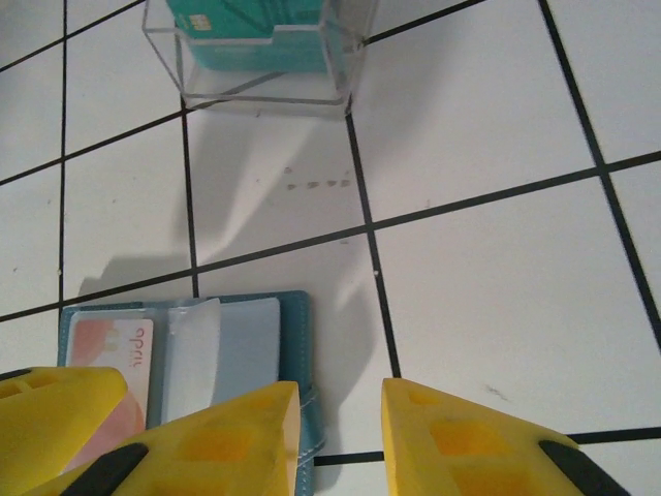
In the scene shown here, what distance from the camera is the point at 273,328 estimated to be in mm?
188

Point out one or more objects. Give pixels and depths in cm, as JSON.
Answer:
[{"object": "card", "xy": [107, 355], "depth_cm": 21.7}, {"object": "tray", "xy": [258, 62], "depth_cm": 22.2}]

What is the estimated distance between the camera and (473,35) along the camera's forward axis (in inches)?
7.70

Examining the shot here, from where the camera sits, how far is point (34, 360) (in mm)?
249

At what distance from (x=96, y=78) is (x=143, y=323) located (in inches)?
7.22

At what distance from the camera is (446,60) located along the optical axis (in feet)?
0.648

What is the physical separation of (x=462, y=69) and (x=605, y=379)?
0.147 meters

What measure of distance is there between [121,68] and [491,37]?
234 millimetres

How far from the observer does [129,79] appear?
0.270 metres

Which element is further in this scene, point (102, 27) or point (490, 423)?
point (102, 27)

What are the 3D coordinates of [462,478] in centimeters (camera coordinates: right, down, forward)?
(1.8, 3.1, 5.5)

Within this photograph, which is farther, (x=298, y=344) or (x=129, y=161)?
(x=129, y=161)

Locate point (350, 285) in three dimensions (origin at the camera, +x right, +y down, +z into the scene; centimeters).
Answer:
(1.0, 1.6, 19.2)

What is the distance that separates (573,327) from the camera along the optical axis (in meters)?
0.159

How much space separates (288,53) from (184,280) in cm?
13.3

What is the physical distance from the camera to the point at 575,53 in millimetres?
178

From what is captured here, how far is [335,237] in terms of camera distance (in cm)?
19.9

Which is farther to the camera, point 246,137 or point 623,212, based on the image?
point 246,137
